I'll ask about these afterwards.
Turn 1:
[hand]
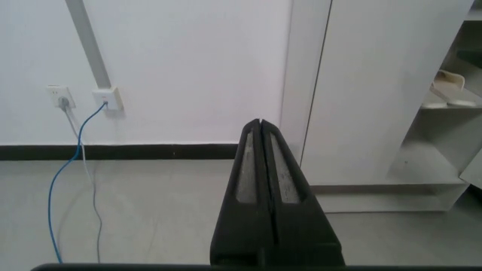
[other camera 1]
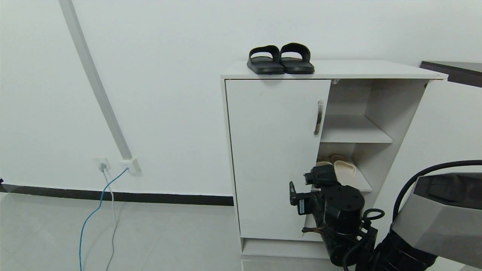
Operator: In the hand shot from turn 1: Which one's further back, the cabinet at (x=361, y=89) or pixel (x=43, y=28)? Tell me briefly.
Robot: Pixel (x=43, y=28), I'd say.
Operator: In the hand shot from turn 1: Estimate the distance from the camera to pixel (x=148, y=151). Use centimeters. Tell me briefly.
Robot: Estimated at 83.4 centimeters.
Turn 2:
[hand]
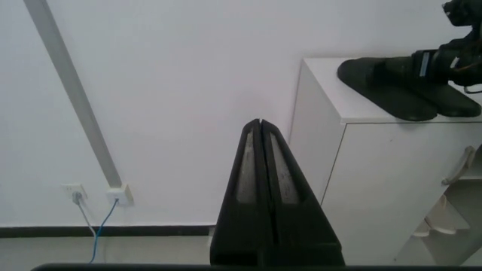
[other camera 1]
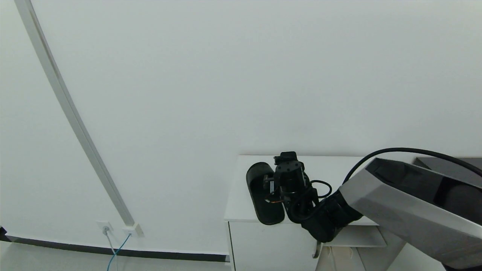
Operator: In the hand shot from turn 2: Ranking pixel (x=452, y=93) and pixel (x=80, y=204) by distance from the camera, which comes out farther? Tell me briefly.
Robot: Looks like pixel (x=80, y=204).
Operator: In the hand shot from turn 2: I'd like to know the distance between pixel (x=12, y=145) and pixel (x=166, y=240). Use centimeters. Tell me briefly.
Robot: Close to 56.0 centimeters.
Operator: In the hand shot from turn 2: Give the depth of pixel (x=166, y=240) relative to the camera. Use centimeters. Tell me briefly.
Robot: About 91.1 centimeters.
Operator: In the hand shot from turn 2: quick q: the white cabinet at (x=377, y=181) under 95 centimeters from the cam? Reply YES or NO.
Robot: YES
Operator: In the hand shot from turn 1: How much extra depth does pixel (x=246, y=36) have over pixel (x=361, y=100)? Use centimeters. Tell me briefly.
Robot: Estimated 16.1 centimeters.
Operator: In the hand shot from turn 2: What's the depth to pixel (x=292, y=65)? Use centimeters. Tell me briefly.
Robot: Roughly 55.8 centimeters.
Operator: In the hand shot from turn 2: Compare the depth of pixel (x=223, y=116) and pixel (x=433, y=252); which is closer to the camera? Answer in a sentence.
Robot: Pixel (x=223, y=116) is the nearer one.
